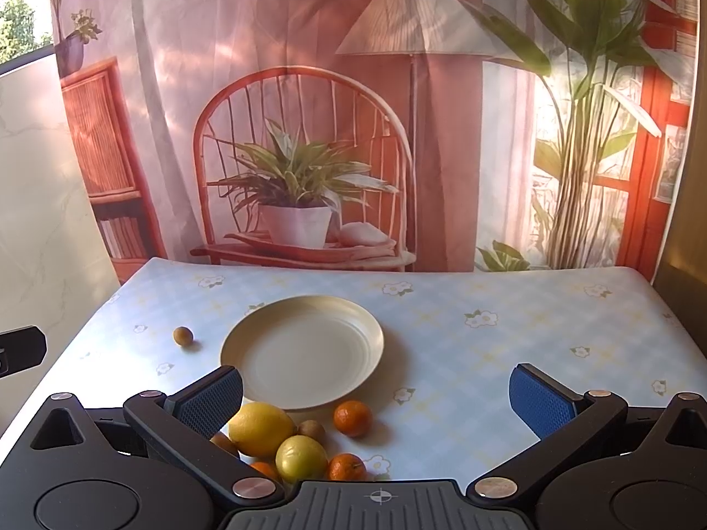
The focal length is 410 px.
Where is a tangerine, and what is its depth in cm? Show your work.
Pixel: (352, 418)
Opposite edges: (335, 408), (370, 428)
Size in pixels = √((370 − 335)² + (428 − 408)²) = 40 px
Real size ≈ 4.0 cm
Distance from the camera = focal length × real size ÷ size in pixels = 410 × 4.0 ÷ 40 = 41.0 cm
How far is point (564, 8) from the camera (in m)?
0.49
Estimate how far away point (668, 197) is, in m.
0.62
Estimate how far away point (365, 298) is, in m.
0.60
